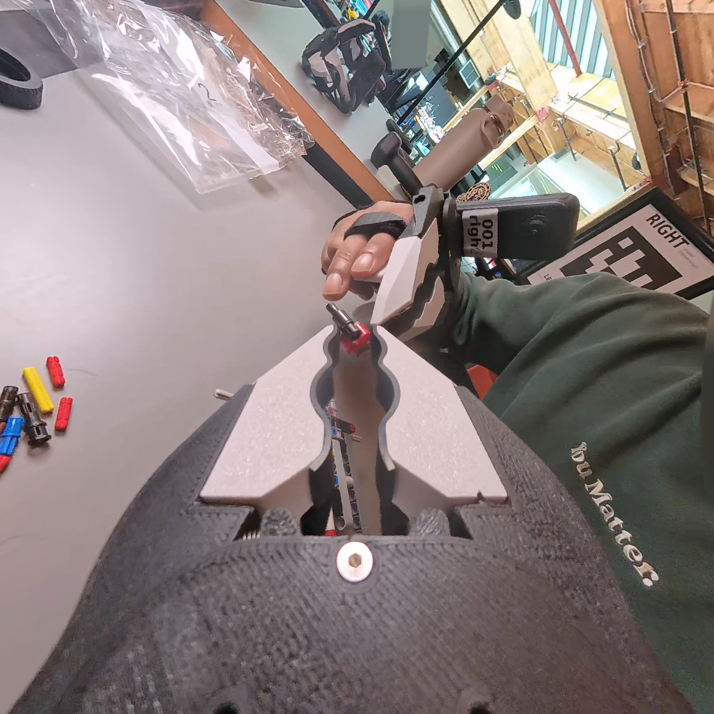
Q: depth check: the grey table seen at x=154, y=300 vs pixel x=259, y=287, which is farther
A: pixel x=259, y=287
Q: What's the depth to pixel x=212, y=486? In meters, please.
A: about 0.066 meters
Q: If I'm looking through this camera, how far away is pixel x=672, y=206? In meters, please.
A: about 0.613 meters
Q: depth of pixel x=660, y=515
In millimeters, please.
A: about 243 millimeters
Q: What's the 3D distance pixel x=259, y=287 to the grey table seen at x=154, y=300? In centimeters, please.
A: about 9.8 centimeters
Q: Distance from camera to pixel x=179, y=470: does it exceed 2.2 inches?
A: yes
